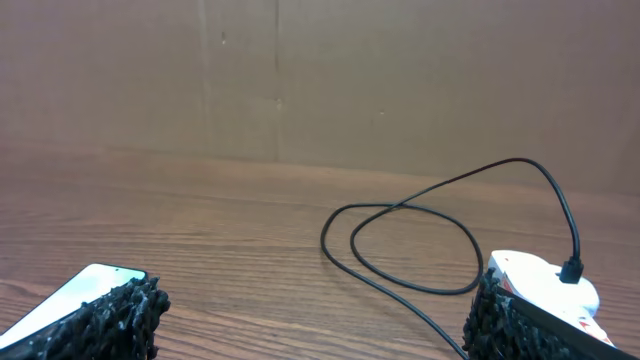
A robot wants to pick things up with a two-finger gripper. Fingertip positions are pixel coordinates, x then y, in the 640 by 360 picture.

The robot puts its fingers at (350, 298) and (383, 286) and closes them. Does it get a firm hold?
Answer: Yes

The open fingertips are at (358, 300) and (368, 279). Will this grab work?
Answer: Yes

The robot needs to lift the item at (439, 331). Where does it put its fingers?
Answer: [[351, 303], [388, 285]]

